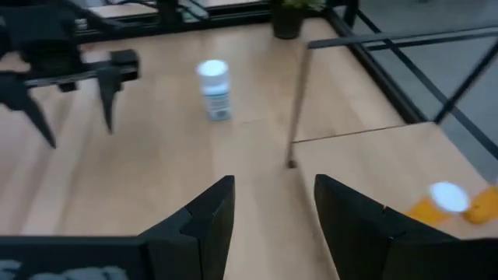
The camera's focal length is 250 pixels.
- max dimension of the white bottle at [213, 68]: 9 centimetres.
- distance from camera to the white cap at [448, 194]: 20 centimetres.
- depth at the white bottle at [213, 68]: 35 centimetres.
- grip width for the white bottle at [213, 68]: 4 centimetres.
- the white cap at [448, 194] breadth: 3 centimetres.
